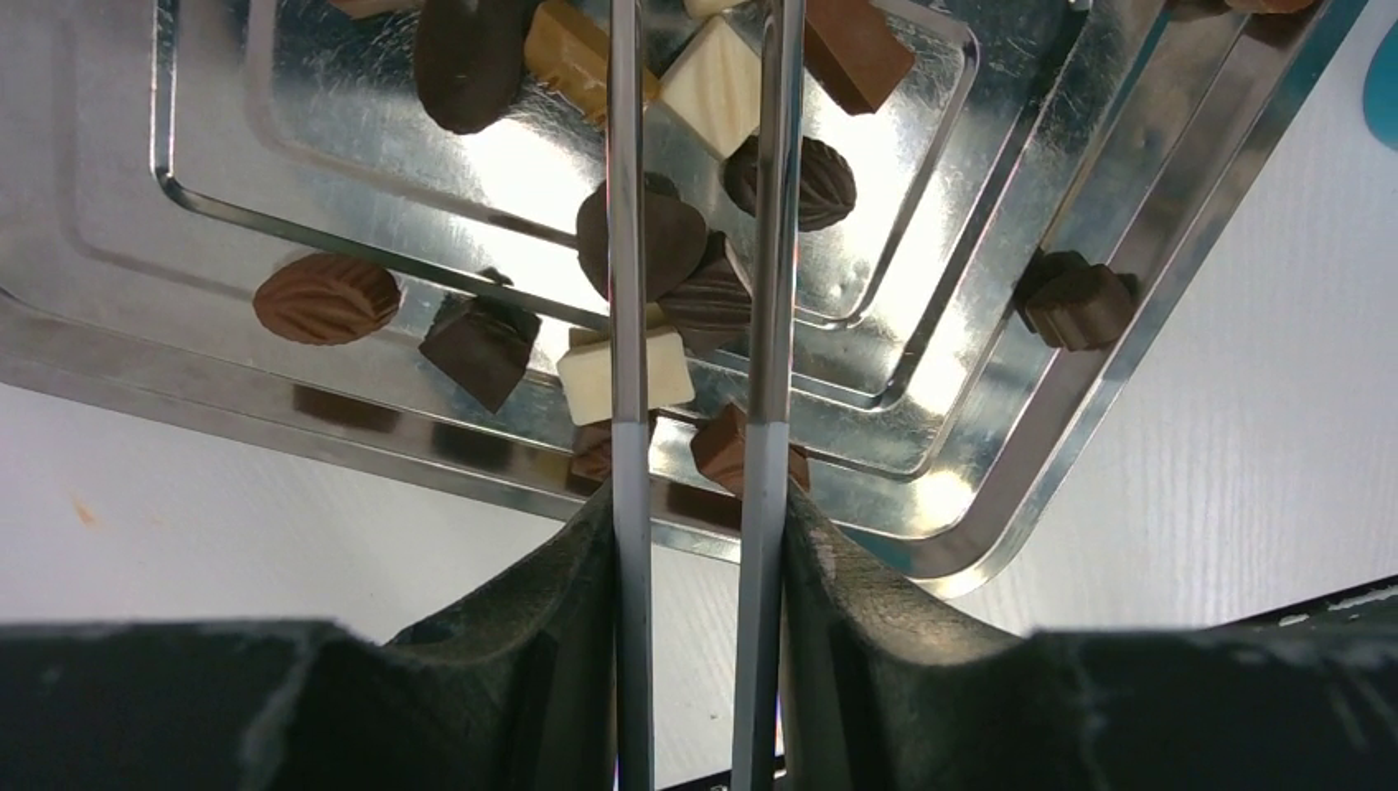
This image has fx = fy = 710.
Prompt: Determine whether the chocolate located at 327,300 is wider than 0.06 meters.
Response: No

